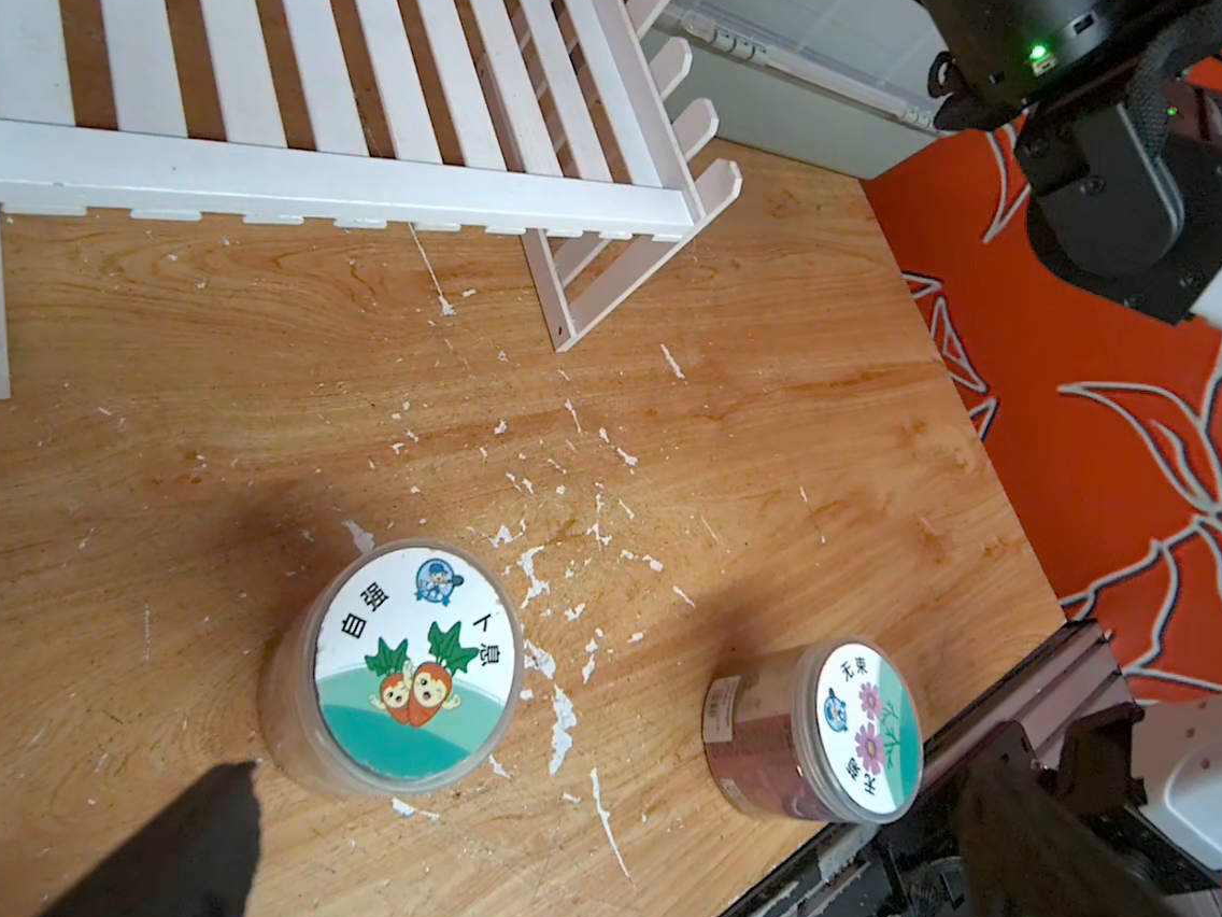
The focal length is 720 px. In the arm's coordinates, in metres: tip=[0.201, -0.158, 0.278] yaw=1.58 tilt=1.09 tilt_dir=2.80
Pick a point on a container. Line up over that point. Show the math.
Container: at (393, 678)
Spot straight below the gripper: (237, 816)
Offset right in the picture ≈ 0.027 m
Offset up in the picture ≈ 0.040 m
Picture right, in the arm's axes = (cos(yaw), sin(yaw)) = (cos(1.58), sin(1.58)) = (-0.009, 1.000)
Picture up, in the arm's axes = (-sin(yaw), cos(yaw)) = (-1.000, -0.009)
Move = offset right × picture right + offset up × picture up = 0.027 × (-0.009, 1.000) + 0.040 × (-1.000, -0.009) = (-0.040, 0.027) m
Goal = tip + move = (0.201, -0.158) + (-0.040, 0.027) = (0.161, -0.131) m
Length of the move = √((-0.040)² + 0.027²) = 0.048 m
Lined up before moving (within 0.02 m)? 0.048 ≥ 0.02, so no
